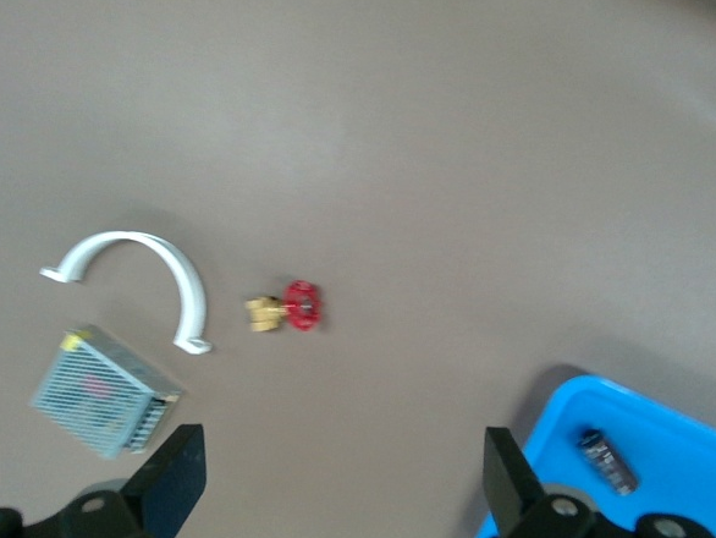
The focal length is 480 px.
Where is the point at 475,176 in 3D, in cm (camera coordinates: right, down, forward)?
(11.9, -9.3, 47.6)

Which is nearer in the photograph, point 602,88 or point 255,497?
point 602,88

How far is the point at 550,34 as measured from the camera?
17.89 inches

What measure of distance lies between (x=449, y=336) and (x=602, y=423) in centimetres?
18.0

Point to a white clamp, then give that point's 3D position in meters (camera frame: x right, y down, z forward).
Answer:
(189,291), at (-0.179, 0.024, 0.509)

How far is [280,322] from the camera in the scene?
0.520 metres

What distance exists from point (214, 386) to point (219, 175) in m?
0.236

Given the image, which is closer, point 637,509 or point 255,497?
point 637,509

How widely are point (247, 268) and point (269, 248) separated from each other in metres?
0.033

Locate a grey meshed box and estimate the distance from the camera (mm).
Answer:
(102,391), 524 mm

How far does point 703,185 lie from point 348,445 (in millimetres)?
448

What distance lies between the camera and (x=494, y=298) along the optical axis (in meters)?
0.484

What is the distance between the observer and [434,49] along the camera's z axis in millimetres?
472

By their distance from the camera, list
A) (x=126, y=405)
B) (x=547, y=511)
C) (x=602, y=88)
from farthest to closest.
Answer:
(x=126, y=405)
(x=602, y=88)
(x=547, y=511)

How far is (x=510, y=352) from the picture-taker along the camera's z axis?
48.6cm

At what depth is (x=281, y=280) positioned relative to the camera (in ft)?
1.694

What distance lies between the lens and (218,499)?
21.68 inches

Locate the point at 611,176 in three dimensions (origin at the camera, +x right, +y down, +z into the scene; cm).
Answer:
(25.0, -9.1, 45.6)

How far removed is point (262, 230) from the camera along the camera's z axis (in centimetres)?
51.5

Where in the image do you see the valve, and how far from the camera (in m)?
(292, 307), 0.470 m
